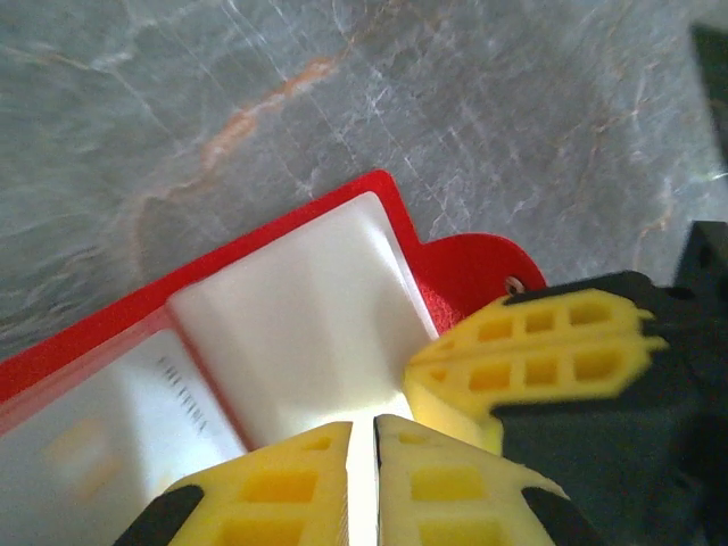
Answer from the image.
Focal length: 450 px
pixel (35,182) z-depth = 9.4 cm
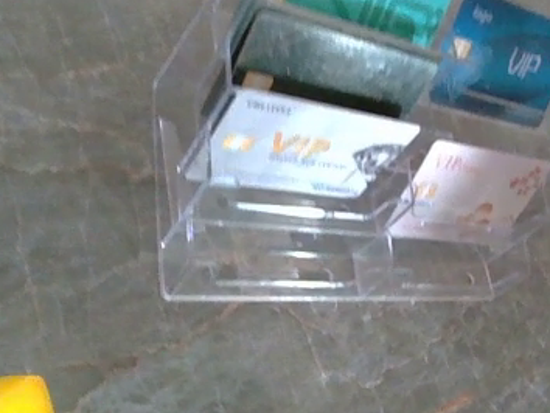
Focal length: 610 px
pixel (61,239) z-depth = 24.5 cm
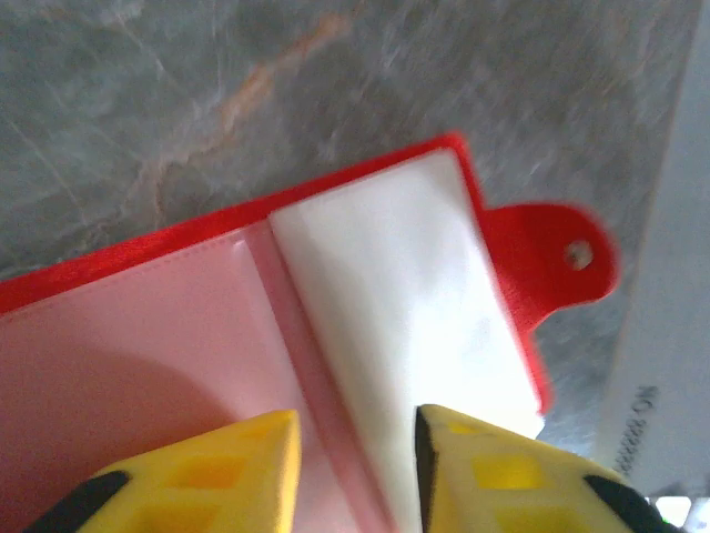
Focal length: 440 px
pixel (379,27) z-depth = 13.6 cm
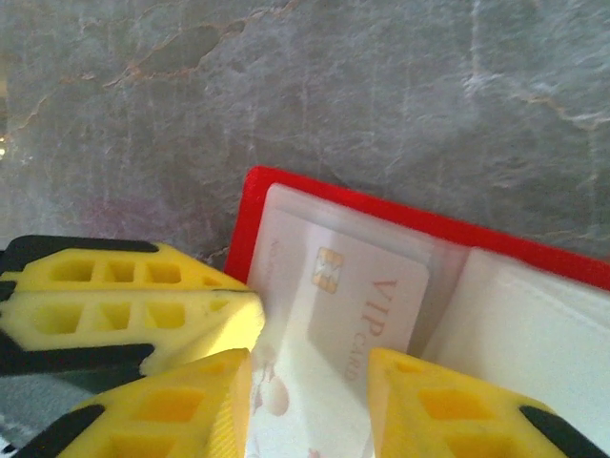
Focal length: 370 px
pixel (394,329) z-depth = 9.2 cm
